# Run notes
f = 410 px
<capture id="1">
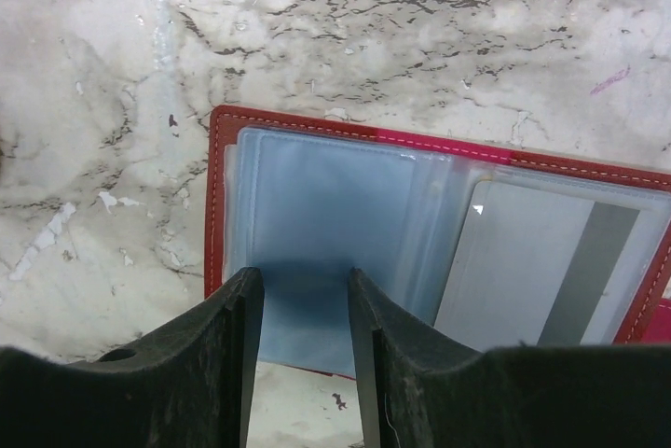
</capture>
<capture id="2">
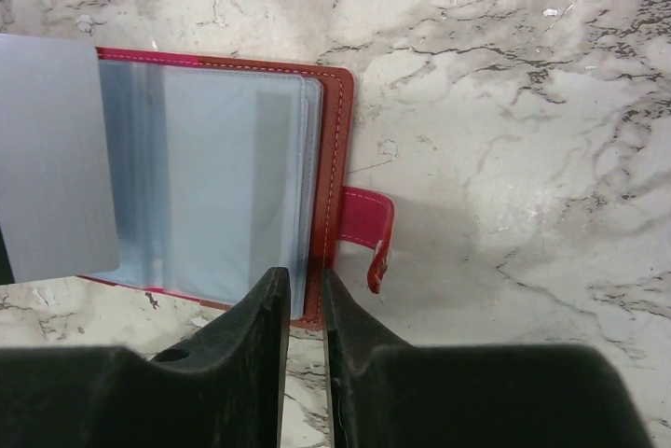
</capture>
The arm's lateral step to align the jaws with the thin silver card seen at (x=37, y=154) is 86 millimeters to the left.
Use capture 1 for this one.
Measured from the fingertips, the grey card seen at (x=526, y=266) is 79 millimeters away.
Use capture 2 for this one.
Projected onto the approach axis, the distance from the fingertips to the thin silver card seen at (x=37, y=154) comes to 20 millimeters.
